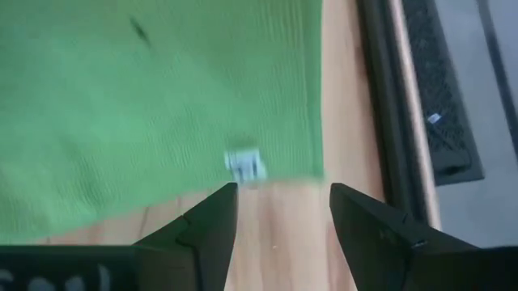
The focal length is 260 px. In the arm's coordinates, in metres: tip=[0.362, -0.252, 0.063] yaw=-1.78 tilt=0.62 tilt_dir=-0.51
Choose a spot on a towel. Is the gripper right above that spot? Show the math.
Towel: at (162, 89)
Spot straight below the gripper: (253, 197)
Error right in the picture ≈ -0.064 m
Error up in the picture ≈ 0.070 m
Picture right, in the arm's axes = (cos(yaw), sin(yaw)) = (cos(-1.78), sin(-1.78)) = (-0.208, -0.978)
Picture up, in the arm's axes = (-sin(yaw), cos(yaw)) = (0.978, -0.208)
Move = error right × picture right + error up × picture up = -0.064 × (-0.208, -0.978) + 0.070 × (0.978, -0.208) = (0.082, 0.048) m
Target = tip + move = (0.362, -0.252) + (0.082, 0.048) = (0.444, -0.204) m
Distance to move = √(0.082² + 0.048²) = 0.095 m
Lined up (within 0.02 m)? 0.095 ≥ 0.02, so no
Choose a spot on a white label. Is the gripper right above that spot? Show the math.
White label: at (242, 165)
Spot straight below the gripper: (253, 197)
Error right in the picture ≈ -0.008 m
Error up in the picture ≈ 0.022 m
Picture right, in the arm's axes = (cos(yaw), sin(yaw)) = (cos(-1.78), sin(-1.78)) = (-0.208, -0.978)
Picture up, in the arm's axes = (-sin(yaw), cos(yaw)) = (0.978, -0.208)
Move = error right × picture right + error up × picture up = -0.008 × (-0.208, -0.978) + 0.022 × (0.978, -0.208) = (0.023, 0.003) m
Target = tip + move = (0.362, -0.252) + (0.023, 0.003) = (0.385, -0.249) m
Distance to move = √(0.023² + 0.003²) = 0.023 m
Lined up (within 0.02 m)? 0.023 ≥ 0.02, so no
